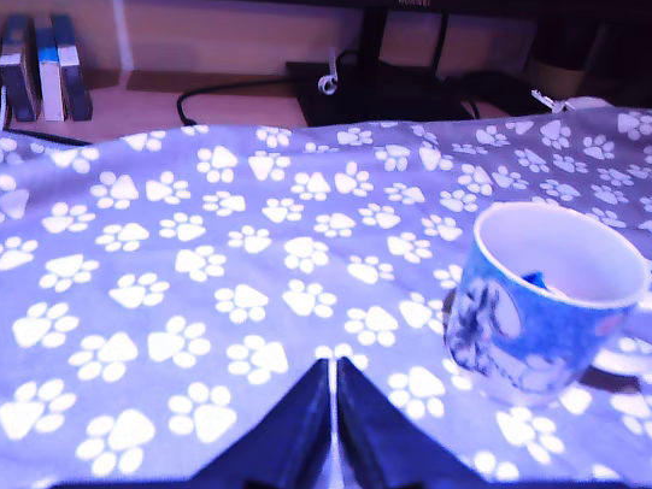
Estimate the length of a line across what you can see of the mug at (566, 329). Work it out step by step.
True size ≈ 10.0 cm
Edge pixels: (547, 403), (597, 220)
Apparent size = √((597 - 547)² + (403 - 220)²) = 190 px
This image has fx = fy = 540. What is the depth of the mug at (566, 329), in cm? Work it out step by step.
Distance from the camera = focal length × true size / apparent size = 540 × 10.0 / 190 = 28.4 cm
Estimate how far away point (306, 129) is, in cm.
49.1
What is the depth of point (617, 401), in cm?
29.8
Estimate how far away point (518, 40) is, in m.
0.694
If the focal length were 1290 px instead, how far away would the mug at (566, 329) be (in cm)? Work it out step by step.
Distance from the camera = focal length × true size / apparent size = 1290 × 10.0 / 190 = 67.9 cm
